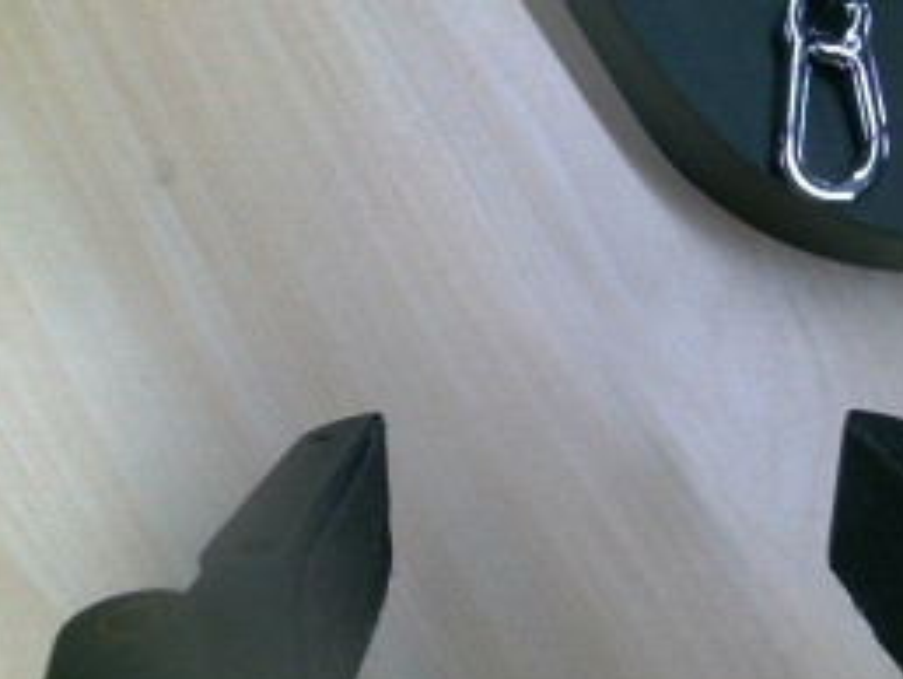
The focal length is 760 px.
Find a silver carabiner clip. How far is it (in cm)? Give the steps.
Position in the image: (838, 47)
Edge pixels: (785, 101), (880, 101)
Size in pixels = 880 − 785 = 95 px
True size ≈ 2.1 cm
Distance from the camera = focal length × true size ÷ size in pixels = 760 × 2.1 ÷ 95 = 16.8 cm
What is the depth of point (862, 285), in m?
0.170
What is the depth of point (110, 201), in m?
0.174
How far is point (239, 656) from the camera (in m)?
0.069
